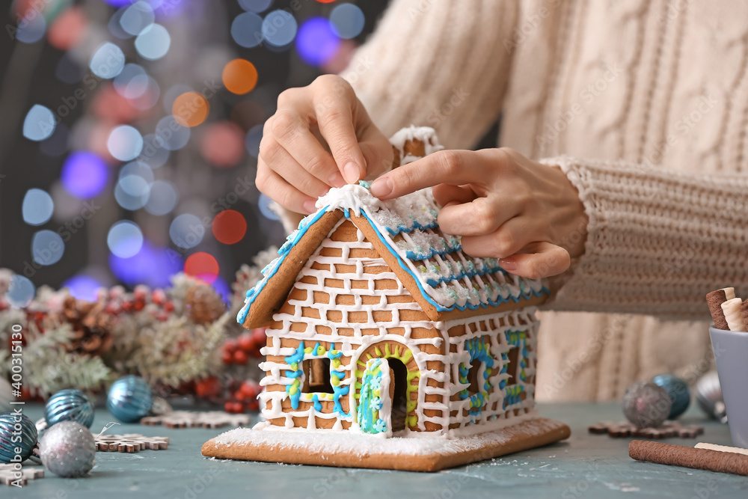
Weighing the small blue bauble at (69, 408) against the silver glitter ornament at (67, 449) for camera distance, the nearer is the silver glitter ornament.
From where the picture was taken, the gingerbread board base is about 0.807 m away.
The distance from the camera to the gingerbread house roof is 0.824 m.
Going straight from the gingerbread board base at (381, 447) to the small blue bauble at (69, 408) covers 0.261 m.
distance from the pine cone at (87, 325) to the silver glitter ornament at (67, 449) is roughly 0.326 m
